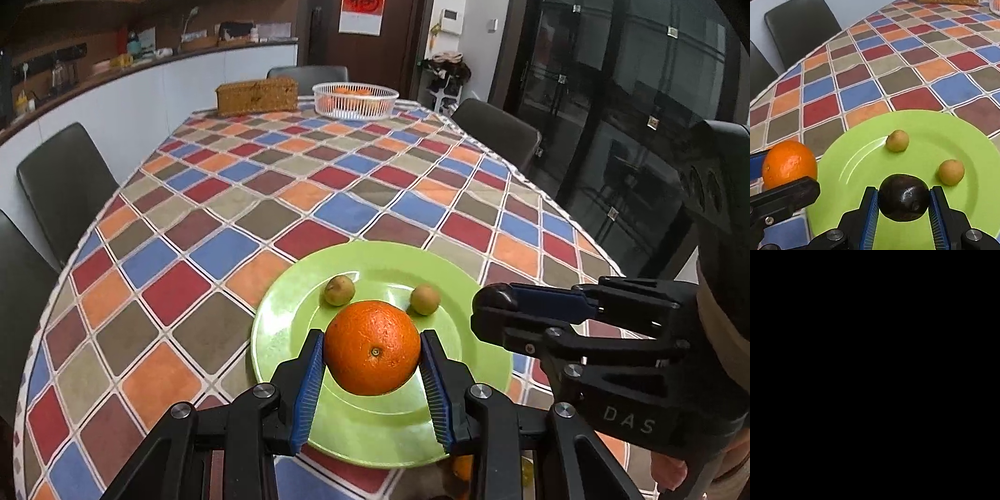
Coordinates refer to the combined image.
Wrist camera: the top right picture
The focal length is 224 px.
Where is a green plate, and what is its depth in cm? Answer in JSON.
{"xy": [987, 173], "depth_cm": 22.8}
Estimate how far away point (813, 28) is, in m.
0.98
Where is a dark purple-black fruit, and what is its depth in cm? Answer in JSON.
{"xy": [904, 197], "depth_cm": 10.9}
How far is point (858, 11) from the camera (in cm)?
138.8
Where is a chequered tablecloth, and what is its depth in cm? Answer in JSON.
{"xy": [972, 72], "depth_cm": 39.8}
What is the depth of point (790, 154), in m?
0.13
